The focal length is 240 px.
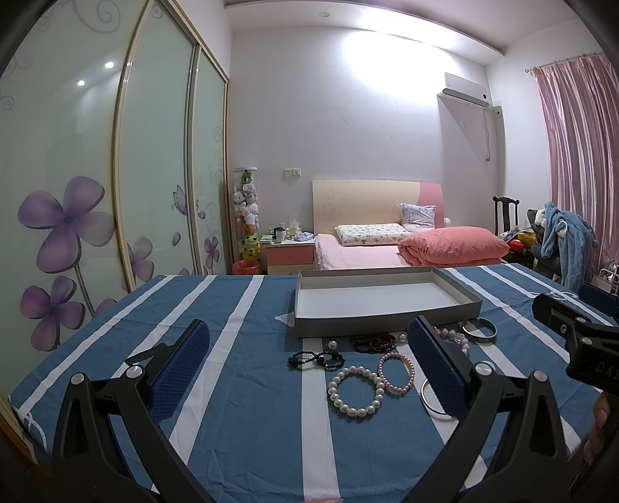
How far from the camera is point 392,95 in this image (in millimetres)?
2136

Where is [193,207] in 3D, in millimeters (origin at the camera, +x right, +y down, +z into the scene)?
(-803, -309, 1515)

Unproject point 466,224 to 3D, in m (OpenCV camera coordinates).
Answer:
(1.961, -0.333, 2.495)

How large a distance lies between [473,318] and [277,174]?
2.255 meters

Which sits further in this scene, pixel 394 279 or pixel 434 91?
pixel 434 91

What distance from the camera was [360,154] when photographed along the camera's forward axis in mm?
2294

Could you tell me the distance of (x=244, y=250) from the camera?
7.412ft

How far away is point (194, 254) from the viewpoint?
5.203ft

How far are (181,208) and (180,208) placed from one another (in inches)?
0.84

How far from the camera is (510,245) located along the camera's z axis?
173.8cm

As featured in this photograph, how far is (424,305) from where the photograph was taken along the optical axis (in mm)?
402

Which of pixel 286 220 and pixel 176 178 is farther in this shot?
pixel 286 220

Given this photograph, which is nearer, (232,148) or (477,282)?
(477,282)

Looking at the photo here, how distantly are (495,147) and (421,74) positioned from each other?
1398 mm

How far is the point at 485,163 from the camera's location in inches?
92.02

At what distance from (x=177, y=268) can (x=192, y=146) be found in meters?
0.836

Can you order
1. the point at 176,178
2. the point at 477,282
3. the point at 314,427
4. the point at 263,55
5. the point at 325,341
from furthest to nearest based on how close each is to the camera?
1. the point at 263,55
2. the point at 176,178
3. the point at 477,282
4. the point at 325,341
5. the point at 314,427

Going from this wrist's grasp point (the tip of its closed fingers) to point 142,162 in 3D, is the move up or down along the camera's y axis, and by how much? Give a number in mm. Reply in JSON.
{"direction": "up", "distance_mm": 484}

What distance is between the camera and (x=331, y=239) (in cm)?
220.4

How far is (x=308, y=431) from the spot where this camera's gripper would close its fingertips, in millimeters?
142

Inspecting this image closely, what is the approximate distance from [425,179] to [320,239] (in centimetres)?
139.6

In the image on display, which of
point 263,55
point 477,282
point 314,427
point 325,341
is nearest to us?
point 314,427

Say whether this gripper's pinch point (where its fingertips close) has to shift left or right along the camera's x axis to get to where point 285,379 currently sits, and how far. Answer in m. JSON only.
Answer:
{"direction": "left", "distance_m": 0.027}

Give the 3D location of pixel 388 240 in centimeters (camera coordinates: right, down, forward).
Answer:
(68.4, -9.1, 197.9)

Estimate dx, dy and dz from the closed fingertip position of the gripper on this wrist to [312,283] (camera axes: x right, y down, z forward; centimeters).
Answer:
(0.8, 3.3, 38.3)

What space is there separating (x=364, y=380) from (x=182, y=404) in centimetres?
20.8

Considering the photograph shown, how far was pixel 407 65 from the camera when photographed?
2024 mm
